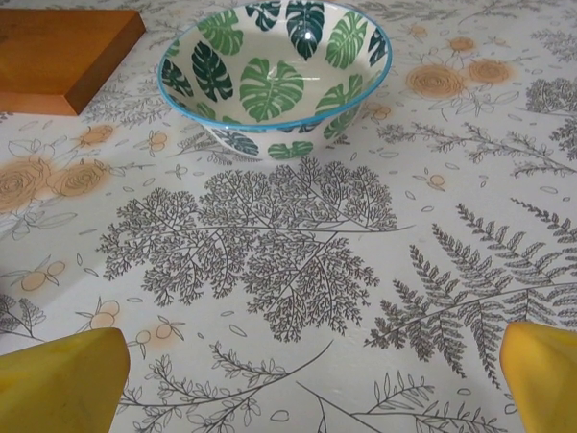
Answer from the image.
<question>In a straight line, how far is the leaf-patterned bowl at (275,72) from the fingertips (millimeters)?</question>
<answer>Approximately 199 mm.</answer>
